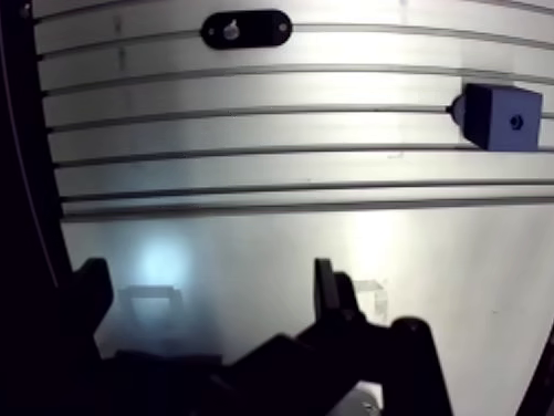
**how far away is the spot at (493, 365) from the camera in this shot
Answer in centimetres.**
65.5 cm

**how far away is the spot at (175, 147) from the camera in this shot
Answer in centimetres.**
51.9 cm

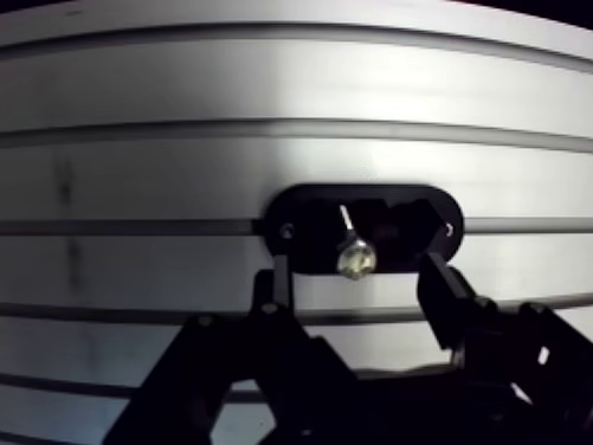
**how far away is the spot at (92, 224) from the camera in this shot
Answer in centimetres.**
22.7 cm

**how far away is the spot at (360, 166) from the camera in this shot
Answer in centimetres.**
22.8 cm

